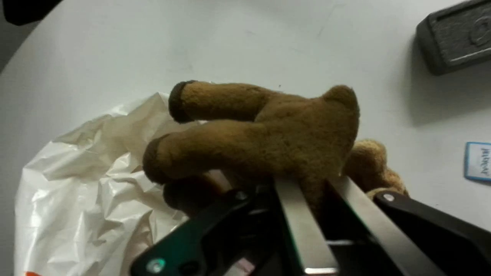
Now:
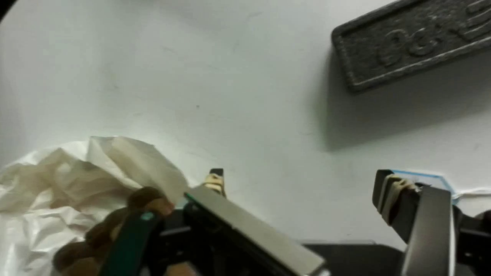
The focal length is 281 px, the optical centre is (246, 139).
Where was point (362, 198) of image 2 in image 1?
[447, 170]
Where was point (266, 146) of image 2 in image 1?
hidden
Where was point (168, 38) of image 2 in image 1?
[252, 25]
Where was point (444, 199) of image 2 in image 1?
on the gripper
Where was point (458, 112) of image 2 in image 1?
out of view
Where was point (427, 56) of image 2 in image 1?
out of view
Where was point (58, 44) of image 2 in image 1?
[130, 28]
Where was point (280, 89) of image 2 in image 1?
[365, 72]
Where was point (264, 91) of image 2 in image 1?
[349, 73]
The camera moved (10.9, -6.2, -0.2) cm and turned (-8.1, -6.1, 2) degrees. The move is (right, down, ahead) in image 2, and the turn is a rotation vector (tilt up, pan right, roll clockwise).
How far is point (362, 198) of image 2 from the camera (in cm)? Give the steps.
Match in image 1: (447, 170)
Lens distortion: small
Without the rotation = (447, 170) rotated by (8.1, 6.1, -2) degrees = (496, 123)
Shift in x = 496 − 362 = 134 px
Pixels from centre = 496 − 246 = 250 px
Depth = (focal length × move right − pixels from centre × move ahead) ÷ shift = (281 × 10.9 − 250 × (-0.2)) ÷ 134 = (3062.9 − (-50)) ÷ 134 = 3112.9 ÷ 134 = 23.2 cm
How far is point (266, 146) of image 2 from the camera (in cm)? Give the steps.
Match in image 1: hidden, so can't triangulate
Depth by eye ≈ 25.5 cm
